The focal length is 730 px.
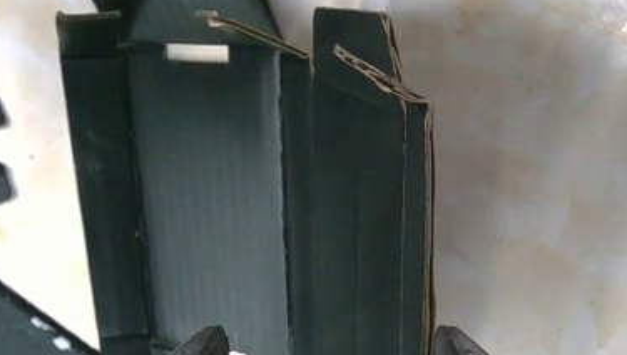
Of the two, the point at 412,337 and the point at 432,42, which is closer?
the point at 412,337

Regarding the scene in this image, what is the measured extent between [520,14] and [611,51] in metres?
0.027

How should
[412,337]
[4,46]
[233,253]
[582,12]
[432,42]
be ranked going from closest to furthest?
[412,337] < [582,12] < [432,42] < [233,253] < [4,46]

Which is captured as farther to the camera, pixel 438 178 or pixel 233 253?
pixel 233 253

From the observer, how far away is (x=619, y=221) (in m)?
0.205

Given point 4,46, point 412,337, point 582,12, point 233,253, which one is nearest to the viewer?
point 412,337

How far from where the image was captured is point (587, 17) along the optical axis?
19.8cm

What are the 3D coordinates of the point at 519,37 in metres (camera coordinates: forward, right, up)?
(0.209, 0.059, 0.040)

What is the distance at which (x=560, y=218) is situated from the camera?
0.701 ft

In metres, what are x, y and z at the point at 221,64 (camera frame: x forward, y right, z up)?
(0.267, -0.033, 0.040)

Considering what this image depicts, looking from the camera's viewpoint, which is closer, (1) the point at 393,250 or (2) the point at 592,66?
(1) the point at 393,250

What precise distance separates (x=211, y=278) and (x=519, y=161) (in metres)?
0.137

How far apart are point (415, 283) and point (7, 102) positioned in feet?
0.796

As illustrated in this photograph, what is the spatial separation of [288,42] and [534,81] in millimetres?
85

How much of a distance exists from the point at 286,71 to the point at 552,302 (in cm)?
11.7

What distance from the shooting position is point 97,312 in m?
0.310

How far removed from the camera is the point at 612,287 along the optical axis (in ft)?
0.688

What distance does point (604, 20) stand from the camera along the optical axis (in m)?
0.196

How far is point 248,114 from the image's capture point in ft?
0.874

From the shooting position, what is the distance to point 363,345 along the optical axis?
0.205 meters

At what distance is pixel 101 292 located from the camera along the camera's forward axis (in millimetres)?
308

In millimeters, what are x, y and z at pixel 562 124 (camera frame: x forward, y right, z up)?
(208, 72, 15)

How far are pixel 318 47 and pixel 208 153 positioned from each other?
0.083m
